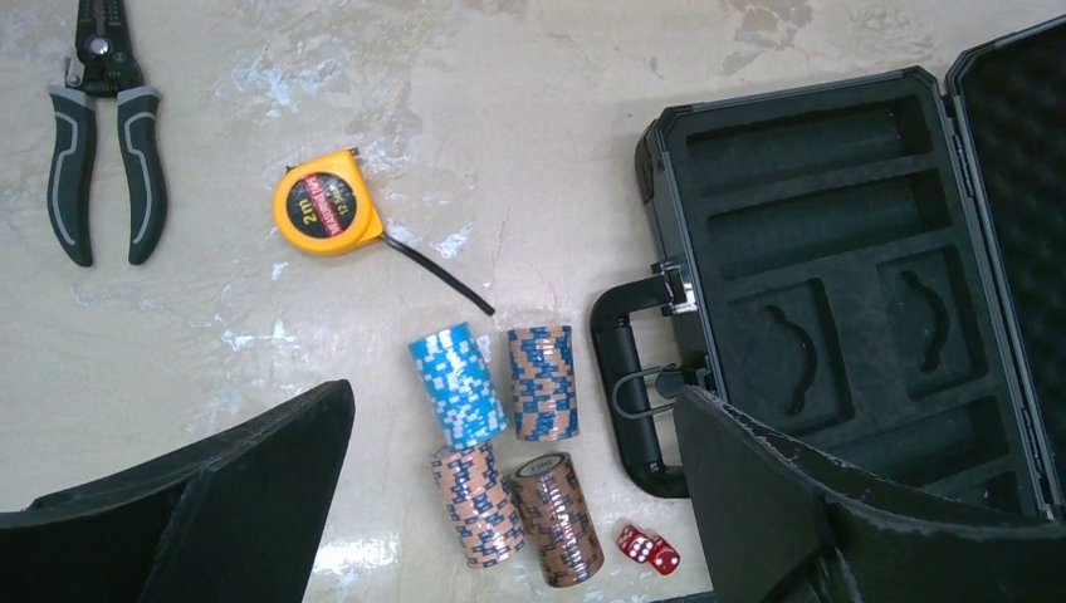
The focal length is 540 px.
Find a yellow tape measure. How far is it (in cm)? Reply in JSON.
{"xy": [327, 219], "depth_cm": 32.0}
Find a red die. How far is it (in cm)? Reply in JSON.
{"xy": [664, 562], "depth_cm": 34.8}
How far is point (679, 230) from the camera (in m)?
0.32
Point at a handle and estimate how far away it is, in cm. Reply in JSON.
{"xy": [138, 99], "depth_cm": 31.6}
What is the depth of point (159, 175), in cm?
31.8
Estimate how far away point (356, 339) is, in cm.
33.9
